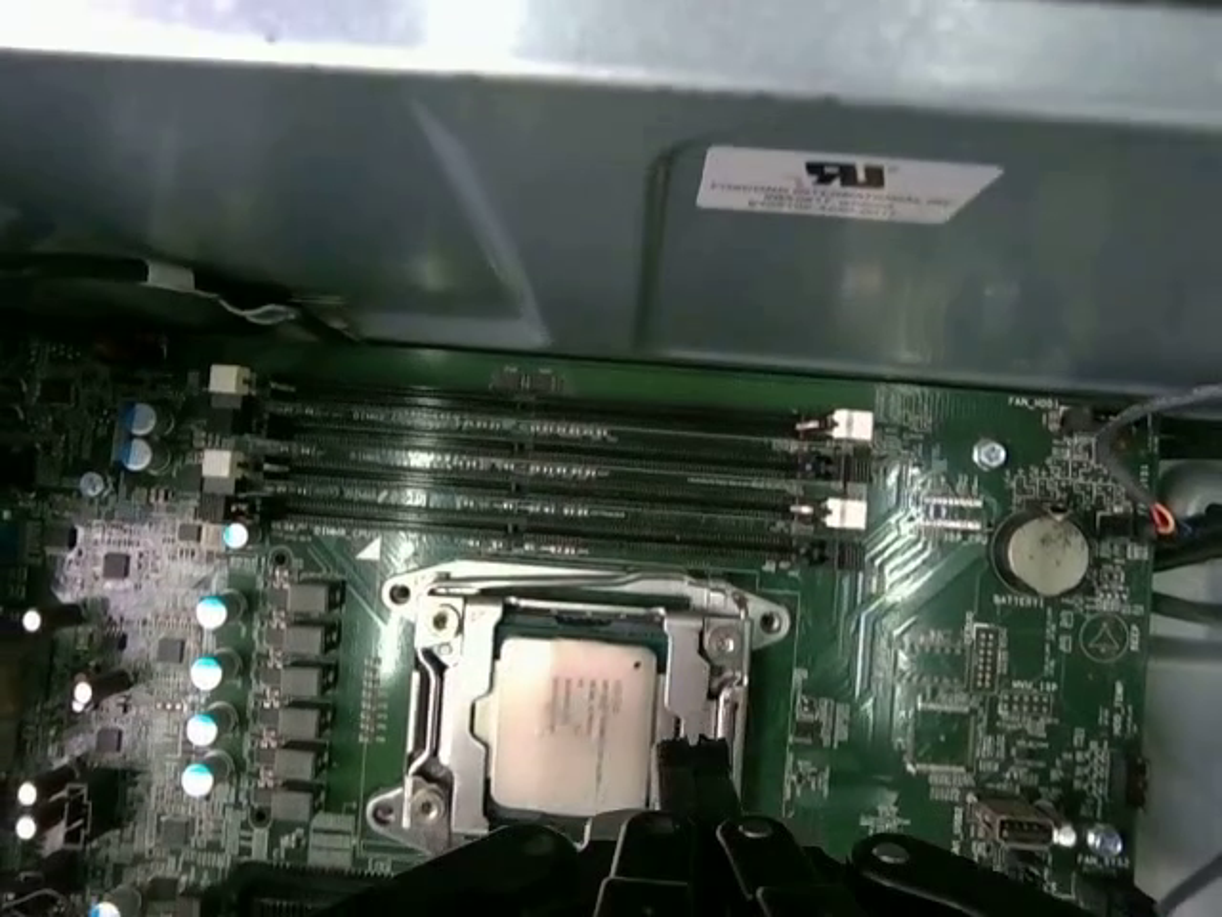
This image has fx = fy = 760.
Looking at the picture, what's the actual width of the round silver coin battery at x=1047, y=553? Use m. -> From the image, the width of the round silver coin battery at x=1047, y=553 is estimated at 0.022 meters.
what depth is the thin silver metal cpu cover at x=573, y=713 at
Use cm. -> Measured from the camera, the thin silver metal cpu cover at x=573, y=713 is 18.2 centimeters away.
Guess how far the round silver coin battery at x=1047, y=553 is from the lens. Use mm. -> The round silver coin battery at x=1047, y=553 lies at roughly 183 millimeters from the camera.
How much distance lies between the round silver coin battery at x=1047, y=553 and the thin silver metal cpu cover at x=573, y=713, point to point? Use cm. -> The Euclidean distance from the round silver coin battery at x=1047, y=553 to the thin silver metal cpu cover at x=573, y=713 measures 12.2 centimeters.
